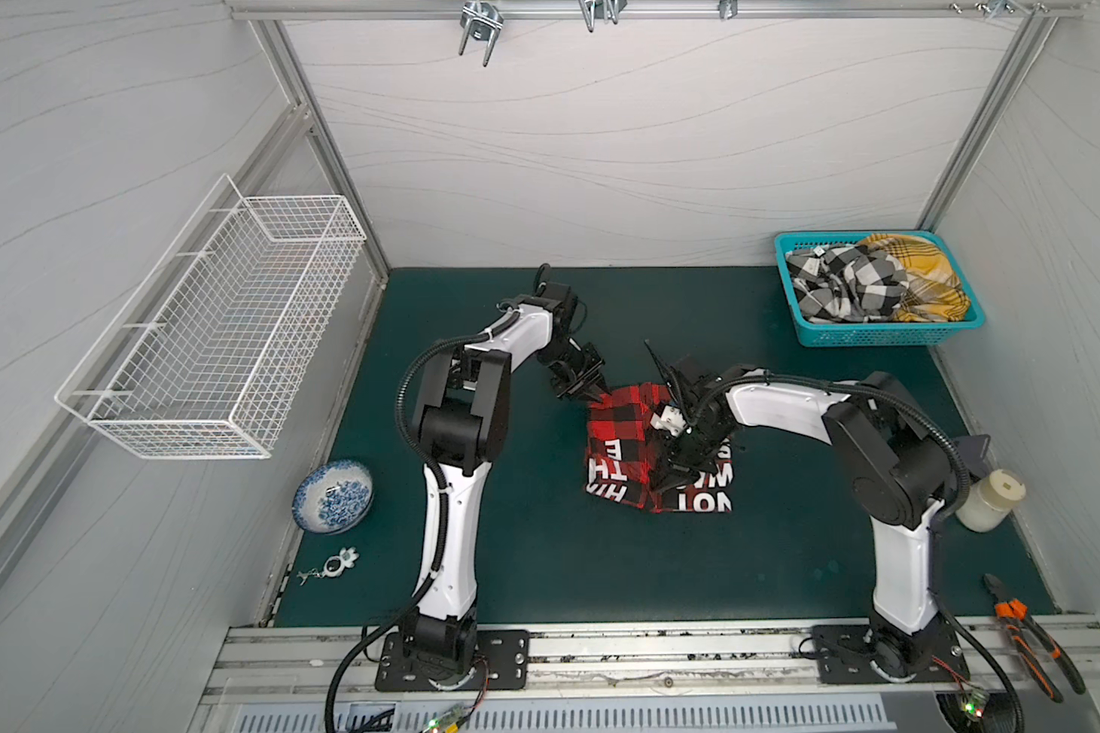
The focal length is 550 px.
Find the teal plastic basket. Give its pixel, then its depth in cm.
(809, 333), 106.8 cm
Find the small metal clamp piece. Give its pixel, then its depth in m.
(334, 566), 0.821 m
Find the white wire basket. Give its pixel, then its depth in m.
(213, 351), 0.700 m
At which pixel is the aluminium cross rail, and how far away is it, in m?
(242, 1), 0.790 m
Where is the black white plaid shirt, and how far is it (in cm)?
(840, 283), 111.9 cm
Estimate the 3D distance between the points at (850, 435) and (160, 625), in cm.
82.6
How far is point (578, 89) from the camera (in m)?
0.951
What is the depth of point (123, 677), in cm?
61.1
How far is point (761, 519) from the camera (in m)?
0.892
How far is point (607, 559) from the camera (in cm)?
84.7
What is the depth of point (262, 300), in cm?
75.3
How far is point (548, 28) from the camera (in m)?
0.869
